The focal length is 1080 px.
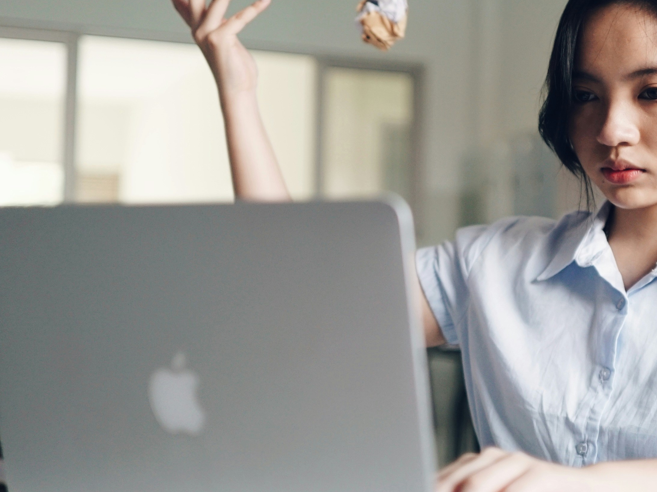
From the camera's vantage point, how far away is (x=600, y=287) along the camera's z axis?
44.7 inches

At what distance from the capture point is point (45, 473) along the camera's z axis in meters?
0.75

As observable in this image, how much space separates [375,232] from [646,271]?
2.36 feet

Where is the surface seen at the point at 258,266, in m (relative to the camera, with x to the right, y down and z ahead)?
(-0.04, 0.01, 0.59)

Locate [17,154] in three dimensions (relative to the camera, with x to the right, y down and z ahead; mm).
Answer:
(-1810, -543, 6534)

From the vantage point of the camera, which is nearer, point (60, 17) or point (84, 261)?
point (84, 261)

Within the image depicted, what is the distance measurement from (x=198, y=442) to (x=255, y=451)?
46mm

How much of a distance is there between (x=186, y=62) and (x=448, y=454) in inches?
150

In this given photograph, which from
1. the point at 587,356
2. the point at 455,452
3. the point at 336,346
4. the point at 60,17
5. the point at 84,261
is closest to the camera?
the point at 336,346

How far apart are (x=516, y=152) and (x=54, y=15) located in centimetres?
286

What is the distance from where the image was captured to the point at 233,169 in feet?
3.86

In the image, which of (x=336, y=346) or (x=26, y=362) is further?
(x=26, y=362)

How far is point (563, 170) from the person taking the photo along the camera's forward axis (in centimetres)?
535

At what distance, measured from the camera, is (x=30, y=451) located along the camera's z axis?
759 mm

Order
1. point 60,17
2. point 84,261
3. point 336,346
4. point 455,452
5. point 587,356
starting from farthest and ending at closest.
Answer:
point 60,17, point 455,452, point 587,356, point 84,261, point 336,346

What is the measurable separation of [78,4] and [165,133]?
2.04 m

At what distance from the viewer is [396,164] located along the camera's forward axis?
7.32 m

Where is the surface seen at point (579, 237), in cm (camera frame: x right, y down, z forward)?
(28, -1, 119)

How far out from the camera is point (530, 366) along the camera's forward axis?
1.13m

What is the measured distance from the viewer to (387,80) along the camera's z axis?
7313 millimetres

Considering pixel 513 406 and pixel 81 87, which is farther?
pixel 81 87

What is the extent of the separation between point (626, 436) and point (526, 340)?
0.15 metres

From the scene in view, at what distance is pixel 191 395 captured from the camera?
2.11ft
